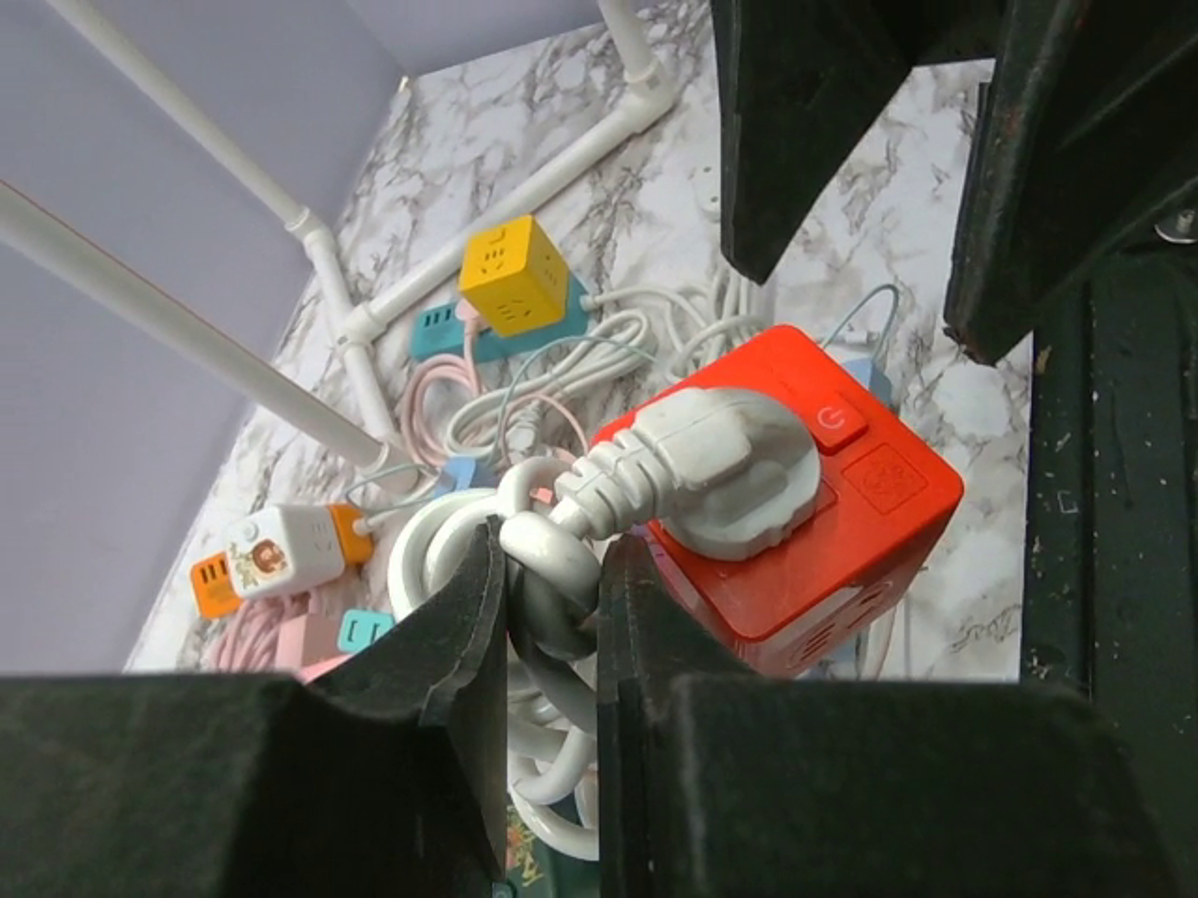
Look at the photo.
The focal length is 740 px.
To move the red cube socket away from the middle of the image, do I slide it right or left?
Right
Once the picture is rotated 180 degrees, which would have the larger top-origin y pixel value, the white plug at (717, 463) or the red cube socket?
The white plug
